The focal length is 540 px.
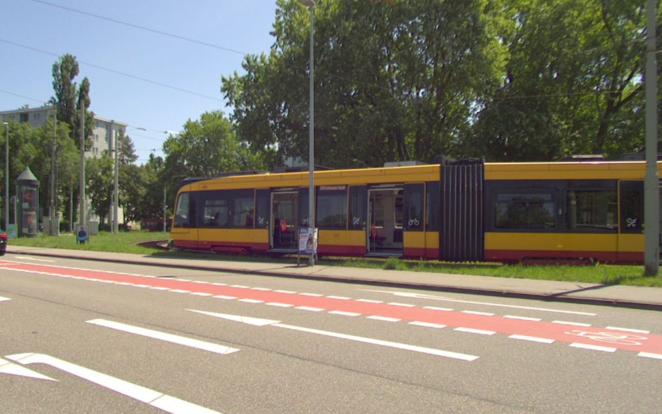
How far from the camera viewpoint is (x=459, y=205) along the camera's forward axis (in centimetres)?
1757

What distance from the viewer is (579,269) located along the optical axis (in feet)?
51.8

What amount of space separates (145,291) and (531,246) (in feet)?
38.2

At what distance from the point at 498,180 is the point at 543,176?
51.4 inches

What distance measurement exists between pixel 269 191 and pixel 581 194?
35.9 ft

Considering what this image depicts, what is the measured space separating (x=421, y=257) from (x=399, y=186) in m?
2.43

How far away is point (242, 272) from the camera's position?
16.8 m

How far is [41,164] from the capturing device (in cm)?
7414

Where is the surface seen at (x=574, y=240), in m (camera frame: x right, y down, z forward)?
(7.23, 0.98, 17.18)

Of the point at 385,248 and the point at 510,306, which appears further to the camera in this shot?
the point at 385,248

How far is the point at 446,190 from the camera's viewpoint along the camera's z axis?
1776cm

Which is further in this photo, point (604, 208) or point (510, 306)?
point (604, 208)

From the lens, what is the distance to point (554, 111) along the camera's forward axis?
1245 inches

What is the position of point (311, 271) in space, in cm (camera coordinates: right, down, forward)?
(-61, 193, 1673)

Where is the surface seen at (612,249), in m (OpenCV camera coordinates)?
(8.26, 1.23, 17.13)

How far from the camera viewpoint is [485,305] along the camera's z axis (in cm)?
1045

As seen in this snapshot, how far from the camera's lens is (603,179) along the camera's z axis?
17.2 metres

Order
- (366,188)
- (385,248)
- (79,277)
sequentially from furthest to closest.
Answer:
(385,248)
(366,188)
(79,277)

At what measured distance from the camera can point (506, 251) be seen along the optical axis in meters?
17.3

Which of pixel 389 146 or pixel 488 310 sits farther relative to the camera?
pixel 389 146

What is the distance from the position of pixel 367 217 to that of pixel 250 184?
5204mm

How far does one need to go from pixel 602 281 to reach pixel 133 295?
35.0 feet

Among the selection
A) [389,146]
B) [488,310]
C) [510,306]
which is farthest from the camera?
[389,146]
